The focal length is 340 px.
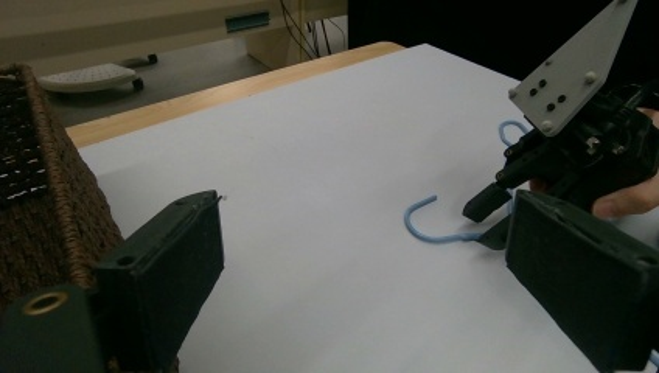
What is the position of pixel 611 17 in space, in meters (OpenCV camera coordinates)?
(0.169, -0.101, 0.201)

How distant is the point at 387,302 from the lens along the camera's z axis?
0.847 feet

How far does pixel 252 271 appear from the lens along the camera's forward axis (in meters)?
0.274

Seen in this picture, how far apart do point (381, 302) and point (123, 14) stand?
4.548 ft

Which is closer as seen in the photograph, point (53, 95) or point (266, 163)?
point (266, 163)

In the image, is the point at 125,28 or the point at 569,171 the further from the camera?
the point at 125,28

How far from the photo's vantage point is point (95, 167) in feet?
1.194

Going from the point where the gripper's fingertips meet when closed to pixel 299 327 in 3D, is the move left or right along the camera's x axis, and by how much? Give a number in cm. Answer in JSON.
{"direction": "left", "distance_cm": 3.1}

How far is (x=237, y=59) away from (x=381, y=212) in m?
1.970

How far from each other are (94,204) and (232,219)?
4.38 inches

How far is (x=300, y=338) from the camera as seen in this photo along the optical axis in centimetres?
23.5

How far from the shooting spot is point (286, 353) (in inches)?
8.94

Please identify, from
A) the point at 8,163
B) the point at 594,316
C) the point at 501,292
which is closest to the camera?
the point at 594,316

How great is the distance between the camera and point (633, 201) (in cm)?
22.4

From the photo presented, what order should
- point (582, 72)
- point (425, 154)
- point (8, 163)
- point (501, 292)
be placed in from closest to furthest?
point (582, 72) → point (501, 292) → point (8, 163) → point (425, 154)

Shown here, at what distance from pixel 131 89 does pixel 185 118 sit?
1579 millimetres

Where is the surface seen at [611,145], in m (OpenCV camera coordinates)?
(0.184, -0.027, 0.219)

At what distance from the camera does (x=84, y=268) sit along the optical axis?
123 millimetres

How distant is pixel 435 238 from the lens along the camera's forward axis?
0.993 feet

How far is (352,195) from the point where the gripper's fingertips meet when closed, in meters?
0.232

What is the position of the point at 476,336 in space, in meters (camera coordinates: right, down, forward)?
(0.105, 0.107, 0.240)

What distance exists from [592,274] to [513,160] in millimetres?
250

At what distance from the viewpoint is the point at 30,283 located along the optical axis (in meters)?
0.251

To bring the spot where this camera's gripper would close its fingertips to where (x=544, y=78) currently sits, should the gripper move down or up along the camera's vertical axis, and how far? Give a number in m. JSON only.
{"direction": "up", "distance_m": 0.082}

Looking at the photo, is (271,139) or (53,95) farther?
(53,95)

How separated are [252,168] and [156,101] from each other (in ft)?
5.000

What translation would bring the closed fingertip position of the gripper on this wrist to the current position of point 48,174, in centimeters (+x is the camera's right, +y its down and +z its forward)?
(-15.0, -1.3, 5.4)
